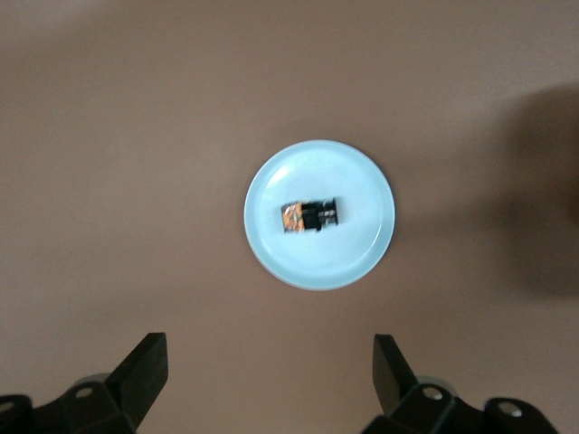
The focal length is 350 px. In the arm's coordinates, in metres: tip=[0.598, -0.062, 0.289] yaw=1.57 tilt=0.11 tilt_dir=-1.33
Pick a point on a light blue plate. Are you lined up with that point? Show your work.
Light blue plate: at (328, 258)
Where the gripper would land: (308, 242)
Gap right in the image ≈ 0.026 m
Gap up in the image ≈ -0.021 m
Image right, in the arm's axes = (cos(yaw), sin(yaw)) = (cos(1.57), sin(1.57)) = (0.001, 1.000)
Image up, in the arm's axes = (-sin(yaw), cos(yaw)) = (-1.000, 0.001)
Move = gap right × image right + gap up × image up = 0.026 × (0.001, 1.000) + (-0.021) × (-1.000, 0.001) = (0.021, 0.026) m
Target = tip + move = (0.598, -0.062) + (0.021, 0.026) = (0.619, -0.036) m
Distance to move = √(0.021² + 0.026²) = 0.033 m
Lined up (within 0.02 m)? 0.033 ≥ 0.02, so no
